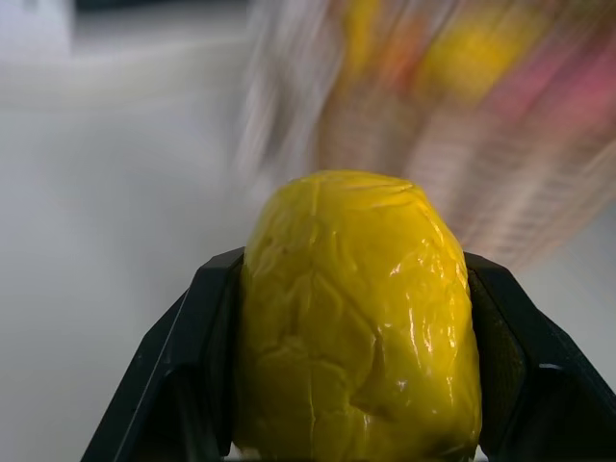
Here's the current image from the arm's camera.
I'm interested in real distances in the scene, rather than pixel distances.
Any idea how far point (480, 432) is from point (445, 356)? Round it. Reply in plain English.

Estimated: 2 cm.

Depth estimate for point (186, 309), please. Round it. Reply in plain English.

The depth is 7 cm.

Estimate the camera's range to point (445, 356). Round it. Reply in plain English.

Estimated at 6 cm.

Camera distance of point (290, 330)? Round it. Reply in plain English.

Close to 6 cm.

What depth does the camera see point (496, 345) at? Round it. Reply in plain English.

It's 7 cm away.

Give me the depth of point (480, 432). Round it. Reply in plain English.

Approximately 7 cm.

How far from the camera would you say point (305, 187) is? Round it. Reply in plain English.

About 8 cm.

